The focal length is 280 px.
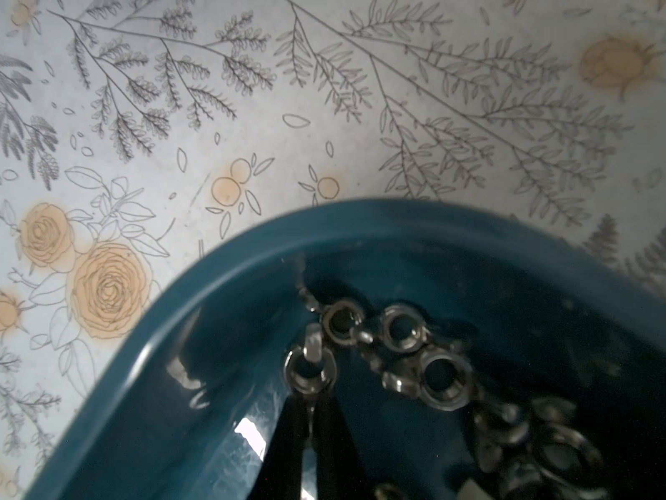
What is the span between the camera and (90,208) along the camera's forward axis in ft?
0.38

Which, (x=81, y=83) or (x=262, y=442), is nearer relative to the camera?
(x=262, y=442)

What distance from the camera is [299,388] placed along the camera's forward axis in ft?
0.31

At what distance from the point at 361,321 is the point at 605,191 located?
0.09m

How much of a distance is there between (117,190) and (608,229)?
0.19 metres

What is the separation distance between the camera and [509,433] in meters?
0.09

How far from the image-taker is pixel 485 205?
106 mm

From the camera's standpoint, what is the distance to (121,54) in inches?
4.73

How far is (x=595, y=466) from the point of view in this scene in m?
0.09

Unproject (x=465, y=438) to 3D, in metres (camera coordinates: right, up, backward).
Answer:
(0.043, -0.058, -0.097)

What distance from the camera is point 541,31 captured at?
10.9cm

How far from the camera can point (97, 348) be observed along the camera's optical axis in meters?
0.11

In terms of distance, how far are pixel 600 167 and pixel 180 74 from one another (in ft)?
0.54

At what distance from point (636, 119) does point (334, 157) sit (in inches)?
4.05

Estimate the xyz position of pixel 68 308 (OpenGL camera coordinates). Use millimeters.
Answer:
(-117, -24, -113)

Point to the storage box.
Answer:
(217, 277)
